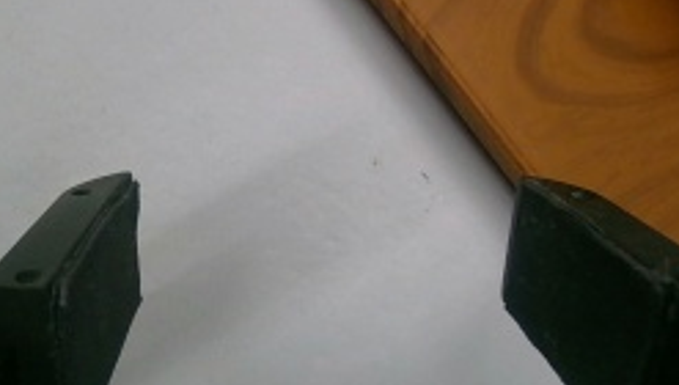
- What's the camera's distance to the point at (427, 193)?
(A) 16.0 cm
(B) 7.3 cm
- (A)
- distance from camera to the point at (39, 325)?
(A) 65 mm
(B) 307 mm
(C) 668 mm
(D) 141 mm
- (A)
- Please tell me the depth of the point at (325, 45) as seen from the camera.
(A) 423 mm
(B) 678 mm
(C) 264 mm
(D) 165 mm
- (D)
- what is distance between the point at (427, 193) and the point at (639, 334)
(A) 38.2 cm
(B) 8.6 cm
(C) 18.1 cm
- (B)
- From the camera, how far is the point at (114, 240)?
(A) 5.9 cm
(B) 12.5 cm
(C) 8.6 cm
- (C)
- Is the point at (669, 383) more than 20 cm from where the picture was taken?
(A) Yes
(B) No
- (B)
